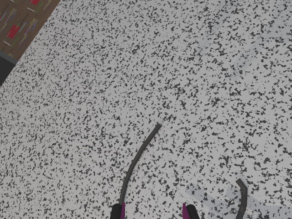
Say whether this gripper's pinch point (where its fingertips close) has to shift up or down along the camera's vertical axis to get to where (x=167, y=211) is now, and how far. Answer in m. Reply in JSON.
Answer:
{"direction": "down", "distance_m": 0.037}

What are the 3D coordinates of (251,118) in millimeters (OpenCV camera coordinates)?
(107, 9, 255)

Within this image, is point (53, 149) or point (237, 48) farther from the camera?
point (53, 149)

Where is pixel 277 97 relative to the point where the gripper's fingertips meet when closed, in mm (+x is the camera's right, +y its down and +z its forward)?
(126, -79, 81)

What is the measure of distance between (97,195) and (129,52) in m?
0.190

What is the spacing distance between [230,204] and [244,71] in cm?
13.8

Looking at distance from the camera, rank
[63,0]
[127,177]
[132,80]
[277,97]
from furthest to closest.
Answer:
[63,0] > [132,80] > [127,177] > [277,97]

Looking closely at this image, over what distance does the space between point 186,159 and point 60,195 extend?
6.56 inches

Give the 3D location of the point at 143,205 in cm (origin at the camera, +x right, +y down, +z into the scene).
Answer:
(-0.3, 10.3, 27.0)

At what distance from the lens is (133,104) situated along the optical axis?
1.039ft

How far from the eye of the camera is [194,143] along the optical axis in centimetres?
27.0

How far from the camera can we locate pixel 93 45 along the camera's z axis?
379mm

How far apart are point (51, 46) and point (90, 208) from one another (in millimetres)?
267

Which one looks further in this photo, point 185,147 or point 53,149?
point 53,149

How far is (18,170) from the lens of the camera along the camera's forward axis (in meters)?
0.356

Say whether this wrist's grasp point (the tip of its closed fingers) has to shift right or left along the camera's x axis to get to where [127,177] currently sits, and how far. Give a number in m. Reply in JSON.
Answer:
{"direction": "left", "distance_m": 0.026}

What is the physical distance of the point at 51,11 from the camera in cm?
197.0

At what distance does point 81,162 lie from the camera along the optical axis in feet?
1.047

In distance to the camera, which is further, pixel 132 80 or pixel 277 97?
pixel 132 80

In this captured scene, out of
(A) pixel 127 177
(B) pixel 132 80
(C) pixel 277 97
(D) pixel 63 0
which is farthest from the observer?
(D) pixel 63 0

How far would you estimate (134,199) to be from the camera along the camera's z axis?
0.907 feet

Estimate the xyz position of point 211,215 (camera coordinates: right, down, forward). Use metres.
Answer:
(0.062, 0.101, 0.242)

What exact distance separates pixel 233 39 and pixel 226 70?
3.9 cm

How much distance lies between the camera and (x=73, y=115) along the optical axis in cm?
35.0

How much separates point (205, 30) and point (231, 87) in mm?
84

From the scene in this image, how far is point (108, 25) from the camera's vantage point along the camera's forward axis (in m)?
0.380

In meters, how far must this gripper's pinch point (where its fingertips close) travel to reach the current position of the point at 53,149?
0.218
